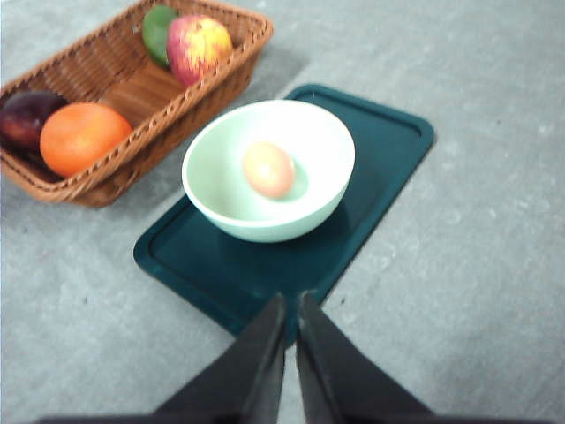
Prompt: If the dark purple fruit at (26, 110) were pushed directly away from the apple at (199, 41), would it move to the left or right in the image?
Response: left

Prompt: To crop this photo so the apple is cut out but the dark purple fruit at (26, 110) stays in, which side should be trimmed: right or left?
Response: right

